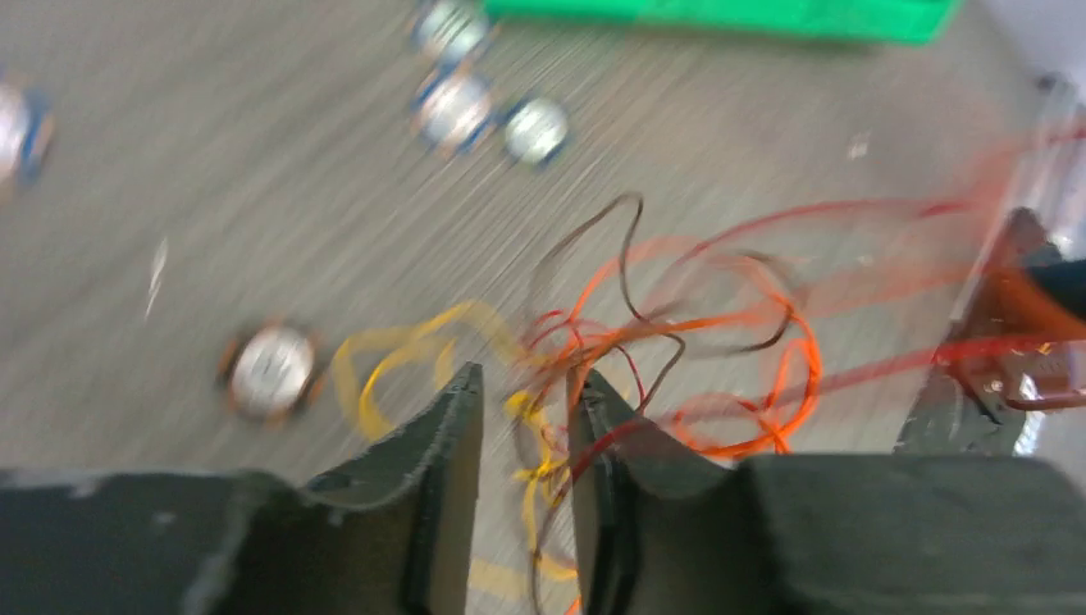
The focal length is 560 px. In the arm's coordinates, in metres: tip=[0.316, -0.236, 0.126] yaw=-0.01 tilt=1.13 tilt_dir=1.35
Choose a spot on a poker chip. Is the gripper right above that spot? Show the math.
Poker chip: at (537, 121)
Where the gripper would land: (436, 398)
Error right in the picture ~ 0.047 m
Error up in the picture ~ 0.145 m
Picture right, in the arm's axes = (cos(yaw), sin(yaw)) = (cos(-0.01), sin(-0.01)) = (1.000, -0.010)
Picture up, in the arm's axes = (-sin(yaw), cos(yaw)) = (0.010, 1.000)
Move = error right * picture right + error up * picture up = 0.047 * (1.000, -0.010) + 0.145 * (0.010, 1.000) = (0.048, 0.145) m
Goal = tip + move = (0.316, -0.236) + (0.048, 0.145) = (0.364, -0.091) m
Distance to move = sqrt(0.048**2 + 0.145**2) = 0.153 m
Lined up (within 0.02 m)? 0.153 >= 0.02, so no
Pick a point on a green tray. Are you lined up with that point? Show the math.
Green tray: at (861, 26)
Where the gripper would land: (436, 398)
Error right in the picture ~ 0.274 m
Error up in the picture ~ 0.255 m
Picture right, in the arm's axes = (cos(yaw), sin(yaw)) = (cos(-0.01), sin(-0.01)) = (1.000, -0.010)
Picture up, in the arm's axes = (-sin(yaw), cos(yaw)) = (0.010, 1.000)
Move = error right * picture right + error up * picture up = 0.274 * (1.000, -0.010) + 0.255 * (0.010, 1.000) = (0.277, 0.252) m
Goal = tip + move = (0.316, -0.236) + (0.277, 0.252) = (0.593, 0.016) m
Distance to move = sqrt(0.277**2 + 0.252**2) = 0.374 m
Lined up (within 0.02 m)? 0.374 >= 0.02, so no
